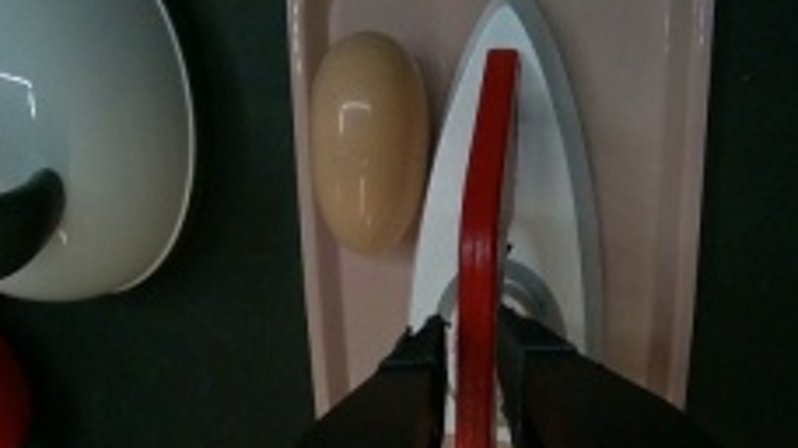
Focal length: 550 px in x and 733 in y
Along the viewing direction, how far away is the tan egg? Round it. Don't use digits. -> Nineteen centimetres
Would the tan egg go between two walls 6 centimetres apart? (Y/N) -> Y
